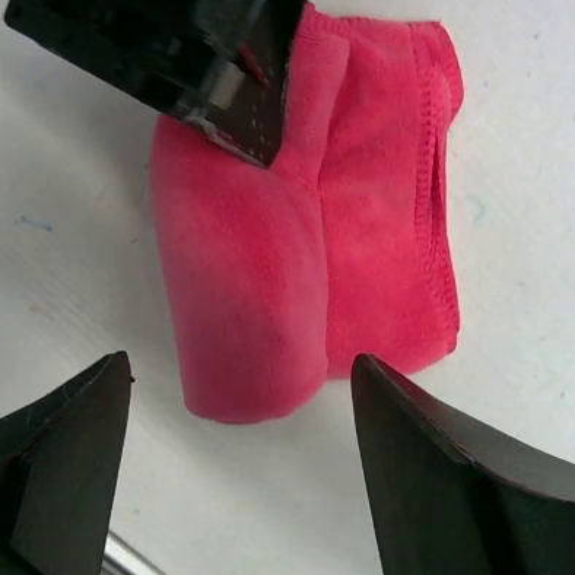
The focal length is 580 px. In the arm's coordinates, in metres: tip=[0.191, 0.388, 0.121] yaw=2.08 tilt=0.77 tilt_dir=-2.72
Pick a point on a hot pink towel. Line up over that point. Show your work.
Hot pink towel: pixel (307, 264)
Spot straight below the gripper: (228, 331)
Gap right in the picture: about 0.029 m
Gap up in the picture: about 0.024 m
Picture right, in the arm's axes = (cos(yaw), sin(yaw)) = (cos(2.08), sin(2.08)) = (-0.487, 0.873)
Picture up, in the arm's axes = (-sin(yaw), cos(yaw)) = (-0.873, -0.487)
Move = gap right * picture right + gap up * picture up = 0.029 * (-0.487, 0.873) + 0.024 * (-0.873, -0.487) = (-0.035, 0.014) m
New position = tip + move = (0.191, 0.388) + (-0.035, 0.014) = (0.156, 0.402) m
Distance to move = sqrt((-0.035)^2 + 0.014^2) = 0.038 m
Lined up before the move (within 0.02 m)? 0.038 >= 0.02, so no
